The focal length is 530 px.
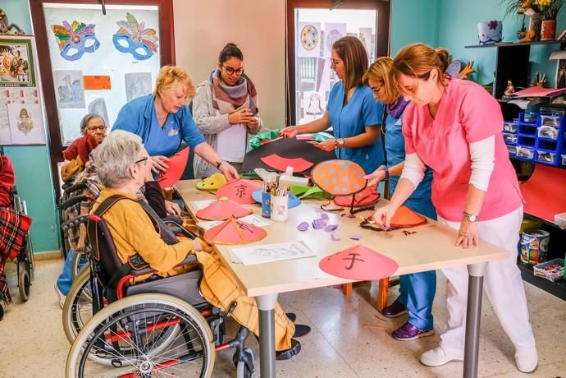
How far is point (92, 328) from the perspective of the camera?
1.81 metres

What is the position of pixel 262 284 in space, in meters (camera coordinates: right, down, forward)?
(-0.06, 0.29, 1.60)

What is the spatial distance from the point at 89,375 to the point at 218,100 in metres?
1.71

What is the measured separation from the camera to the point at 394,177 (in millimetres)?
2666

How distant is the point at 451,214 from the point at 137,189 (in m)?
1.26

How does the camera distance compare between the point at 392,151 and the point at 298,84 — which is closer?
the point at 392,151

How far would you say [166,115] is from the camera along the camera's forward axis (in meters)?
2.77

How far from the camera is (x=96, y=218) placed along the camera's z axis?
1.82m

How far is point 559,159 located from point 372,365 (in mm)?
1642

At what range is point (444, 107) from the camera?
1.97 meters

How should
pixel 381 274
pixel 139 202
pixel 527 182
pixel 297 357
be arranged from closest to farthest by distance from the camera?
pixel 381 274 < pixel 139 202 < pixel 297 357 < pixel 527 182

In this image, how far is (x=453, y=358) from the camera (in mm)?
2383

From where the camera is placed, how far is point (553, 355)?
2.46 m

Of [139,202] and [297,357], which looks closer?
[139,202]

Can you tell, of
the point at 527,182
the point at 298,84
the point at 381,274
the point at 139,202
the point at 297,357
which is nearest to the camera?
the point at 381,274

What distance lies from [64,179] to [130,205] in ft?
4.28

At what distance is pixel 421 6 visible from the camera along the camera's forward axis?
4188 millimetres

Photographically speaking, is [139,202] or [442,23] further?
[442,23]

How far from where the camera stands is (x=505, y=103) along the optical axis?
3.47 meters

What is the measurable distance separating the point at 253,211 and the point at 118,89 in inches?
73.5

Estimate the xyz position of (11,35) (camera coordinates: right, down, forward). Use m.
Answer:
(-1.74, -0.98, 3.39)

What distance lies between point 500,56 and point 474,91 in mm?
1697

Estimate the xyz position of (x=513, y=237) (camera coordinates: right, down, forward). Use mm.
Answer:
(929, 196, 2123)
